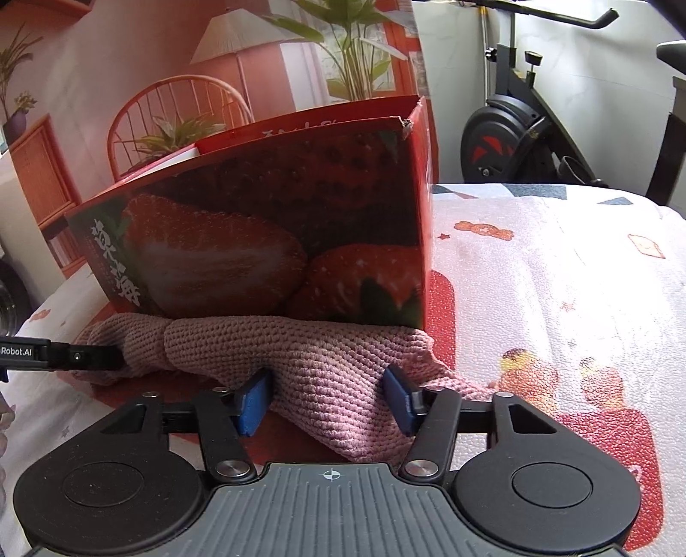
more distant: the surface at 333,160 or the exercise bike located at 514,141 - the exercise bike located at 514,141
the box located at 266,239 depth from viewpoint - 16.9 centimeters
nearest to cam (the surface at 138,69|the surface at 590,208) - the surface at 590,208
